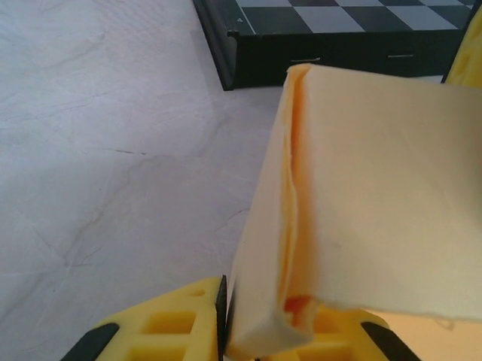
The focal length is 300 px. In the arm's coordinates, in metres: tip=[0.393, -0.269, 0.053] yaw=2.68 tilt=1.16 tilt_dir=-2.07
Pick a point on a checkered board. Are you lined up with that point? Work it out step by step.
Checkered board: pixel (268, 16)
Going straight down, the gripper lands at: (239, 293)
Offset right in the image ≈ 0.021 m
Offset up in the image ≈ 0.185 m
Image right, in the arm's axes = (cos(yaw), sin(yaw)) = (cos(2.68), sin(2.68)) = (-0.895, 0.445)
Image up, in the arm's axes = (-sin(yaw), cos(yaw)) = (-0.445, -0.895)
Move = offset right × image right + offset up × image up = 0.021 × (-0.895, 0.445) + 0.185 × (-0.445, -0.895) = (-0.101, -0.156) m
New position = tip + move = (0.393, -0.269) + (-0.101, -0.156) = (0.292, -0.425) m
Length of the move = √((-0.101)² + (-0.156)²) = 0.186 m
Lined up (within 0.02 m)? 0.186 ≥ 0.02, so no
